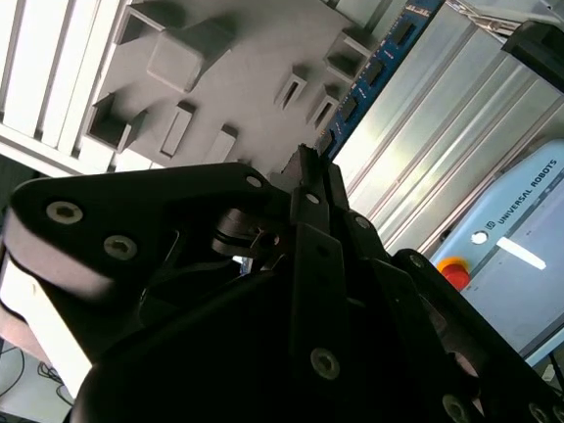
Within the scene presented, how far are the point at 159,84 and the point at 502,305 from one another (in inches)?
18.26

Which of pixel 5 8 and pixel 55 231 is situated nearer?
pixel 55 231

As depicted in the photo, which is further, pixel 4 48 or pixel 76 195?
pixel 4 48

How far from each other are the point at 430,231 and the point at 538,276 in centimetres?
13.6

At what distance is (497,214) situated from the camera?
1.296ft

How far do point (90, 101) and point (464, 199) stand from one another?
0.410m

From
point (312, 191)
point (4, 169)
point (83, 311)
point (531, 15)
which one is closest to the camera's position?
point (83, 311)

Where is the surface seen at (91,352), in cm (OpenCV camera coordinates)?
(-3.2, 2.4, 6.5)

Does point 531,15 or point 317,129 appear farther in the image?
point 317,129

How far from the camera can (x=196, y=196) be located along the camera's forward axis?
0.322ft

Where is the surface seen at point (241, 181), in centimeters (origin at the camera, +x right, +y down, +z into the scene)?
(-1.2, -0.9, 11.2)

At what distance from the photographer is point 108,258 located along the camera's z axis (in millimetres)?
72

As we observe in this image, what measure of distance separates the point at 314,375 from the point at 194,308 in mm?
25

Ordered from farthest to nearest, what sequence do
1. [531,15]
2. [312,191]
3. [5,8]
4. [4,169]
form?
[4,169], [5,8], [531,15], [312,191]

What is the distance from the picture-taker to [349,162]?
1.342ft

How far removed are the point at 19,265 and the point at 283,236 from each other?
6.0 centimetres

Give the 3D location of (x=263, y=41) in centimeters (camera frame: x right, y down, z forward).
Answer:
(-1.6, -15.3, 34.4)

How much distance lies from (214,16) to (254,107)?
8.7 centimetres

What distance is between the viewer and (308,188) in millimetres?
130

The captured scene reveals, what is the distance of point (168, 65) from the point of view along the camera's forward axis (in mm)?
223

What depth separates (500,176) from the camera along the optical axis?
380 millimetres

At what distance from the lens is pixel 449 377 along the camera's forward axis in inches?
2.93

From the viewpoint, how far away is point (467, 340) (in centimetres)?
9.9
